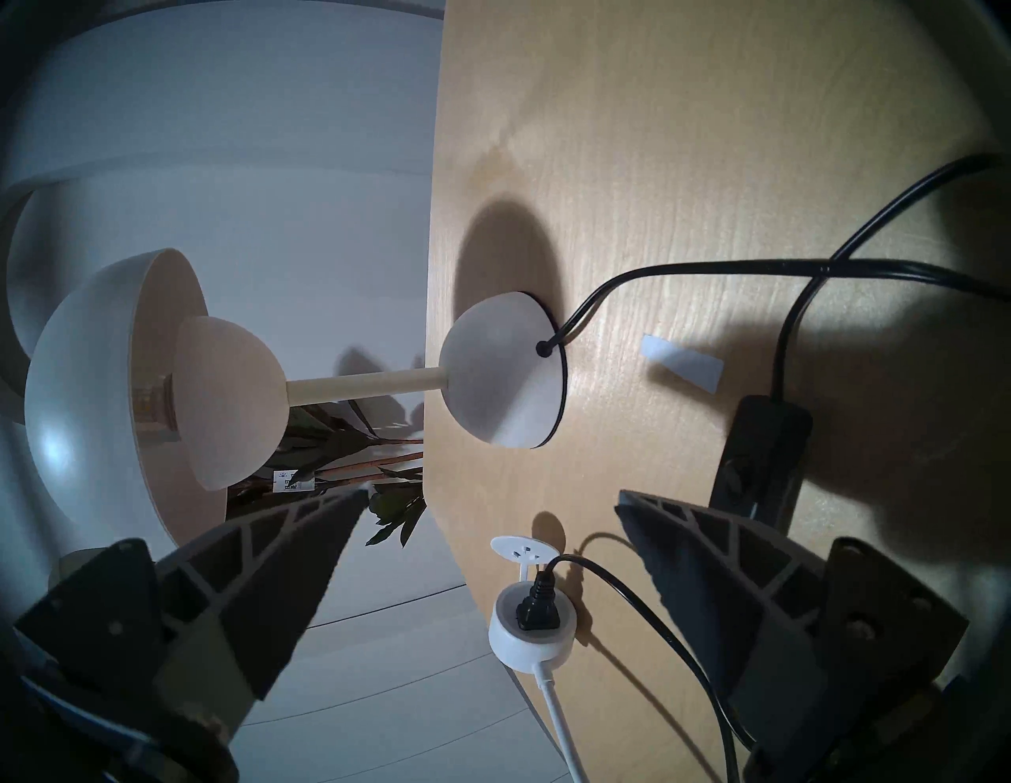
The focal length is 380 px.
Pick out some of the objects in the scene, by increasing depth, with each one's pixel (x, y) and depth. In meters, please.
- black power plug: [758, 476]; 0.119 m
- white table lamp: [140, 402]; 0.135 m
- white paper piece: [704, 371]; 0.159 m
- black power plug: [538, 611]; 0.236 m
- white paper piece: [282, 482]; 1.175 m
- green potted plant: [314, 438]; 1.270 m

